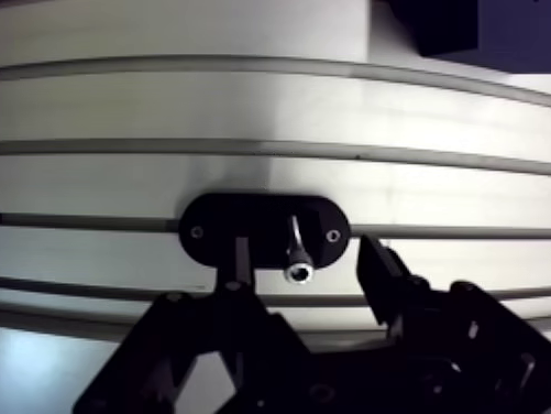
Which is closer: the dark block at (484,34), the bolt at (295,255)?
the dark block
